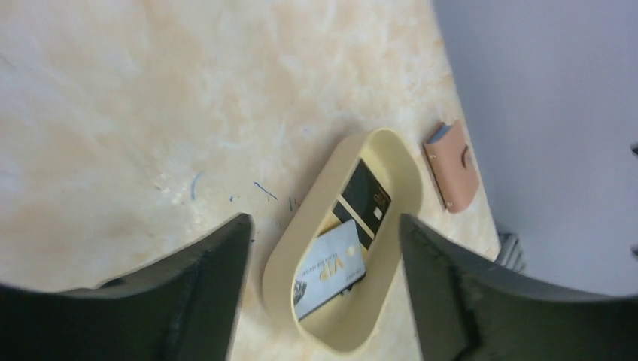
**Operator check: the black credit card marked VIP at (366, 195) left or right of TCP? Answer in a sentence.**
With respect to the fingers, the black credit card marked VIP at (366, 195) is located on the right.

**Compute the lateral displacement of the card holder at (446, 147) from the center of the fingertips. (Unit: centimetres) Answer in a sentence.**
The left/right displacement of the card holder at (446, 147) relative to the tool tip is 15.2 cm to the right.

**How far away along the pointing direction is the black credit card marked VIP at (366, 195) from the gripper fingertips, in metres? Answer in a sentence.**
The black credit card marked VIP at (366, 195) lies ahead of the gripper tips, along the gripper axis, by 0.111 m.

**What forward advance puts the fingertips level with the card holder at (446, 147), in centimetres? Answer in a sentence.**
The approach depth from the fingertips to the card holder at (446, 147) is about 21.2 cm.

